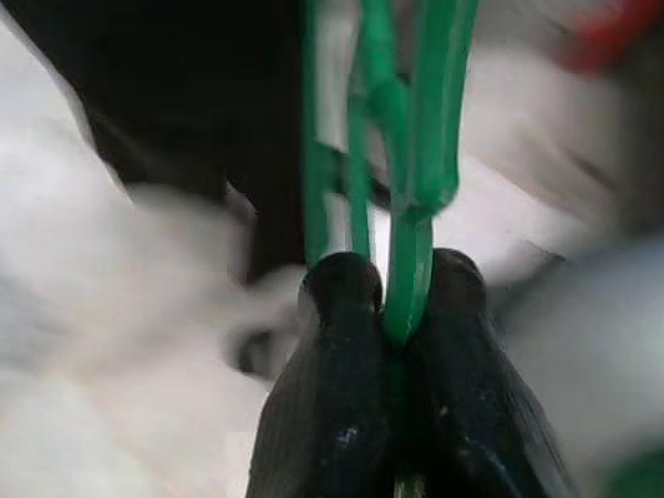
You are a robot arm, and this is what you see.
Which is farther away in this picture, the spot at pixel <537, 155> or the spot at pixel <366, 381>?
=> the spot at pixel <537, 155>
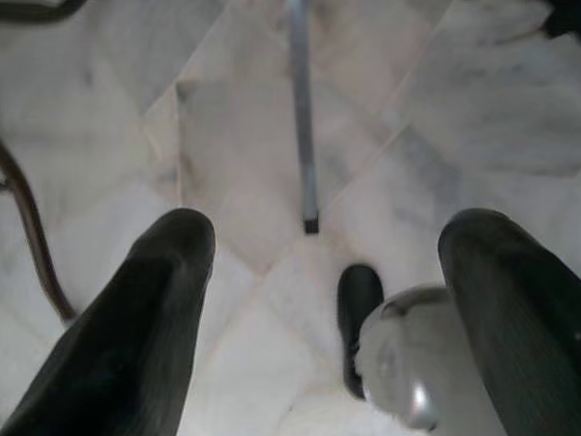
Which is farther away in this picture, the spot at pixel <365, 288> or the spot at pixel <162, 329>?
=> the spot at pixel <365, 288>
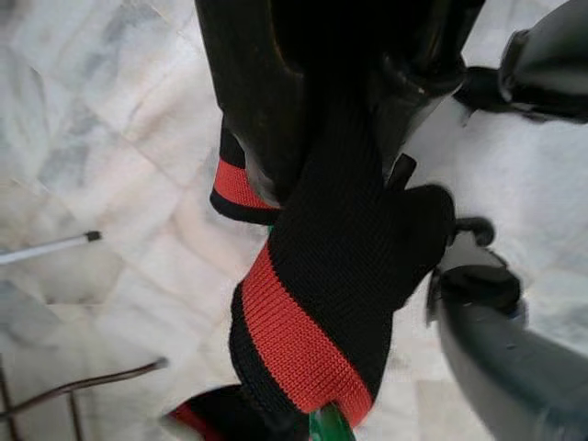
Which is farther away in this picture, the spot at pixel <100, 286> or the red-trimmed garment at pixel <340, 277>?
=> the spot at pixel <100, 286>
